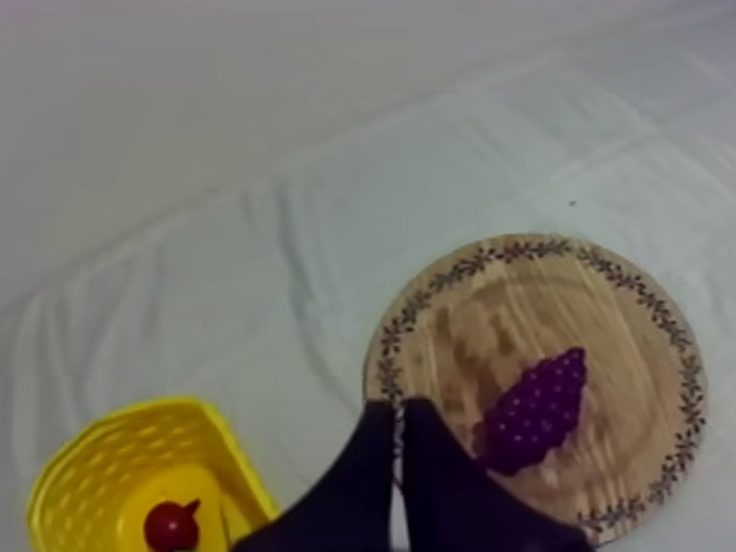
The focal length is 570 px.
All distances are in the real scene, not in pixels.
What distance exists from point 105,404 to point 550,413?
1.528 feet

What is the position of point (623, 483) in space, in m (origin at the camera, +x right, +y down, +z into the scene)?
(0.218, 0.178, 0.427)

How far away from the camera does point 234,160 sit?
0.685m

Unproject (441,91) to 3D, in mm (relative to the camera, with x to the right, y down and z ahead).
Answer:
(100, -253, 747)

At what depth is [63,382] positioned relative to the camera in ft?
1.968

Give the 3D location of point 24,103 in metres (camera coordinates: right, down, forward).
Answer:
(-0.368, -0.184, 0.506)

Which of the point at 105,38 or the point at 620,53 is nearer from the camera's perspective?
the point at 105,38

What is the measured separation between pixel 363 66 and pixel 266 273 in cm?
28.0

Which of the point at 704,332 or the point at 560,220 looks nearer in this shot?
the point at 704,332

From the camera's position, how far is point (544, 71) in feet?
2.519

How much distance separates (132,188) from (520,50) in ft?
1.846

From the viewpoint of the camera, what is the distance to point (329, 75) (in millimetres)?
660

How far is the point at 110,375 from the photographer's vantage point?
59.8 centimetres

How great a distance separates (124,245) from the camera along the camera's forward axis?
0.677m

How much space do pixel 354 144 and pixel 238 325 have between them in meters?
0.283

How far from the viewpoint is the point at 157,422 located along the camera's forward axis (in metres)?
0.435

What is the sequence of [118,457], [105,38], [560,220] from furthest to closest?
1. [560,220]
2. [105,38]
3. [118,457]

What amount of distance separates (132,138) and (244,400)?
1.041 ft

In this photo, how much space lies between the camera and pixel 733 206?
574 millimetres

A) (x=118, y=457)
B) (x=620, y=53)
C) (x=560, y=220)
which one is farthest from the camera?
(x=620, y=53)

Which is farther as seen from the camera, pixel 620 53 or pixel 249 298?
pixel 620 53

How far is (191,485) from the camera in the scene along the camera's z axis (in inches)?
18.57

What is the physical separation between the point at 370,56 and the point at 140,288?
40.3cm
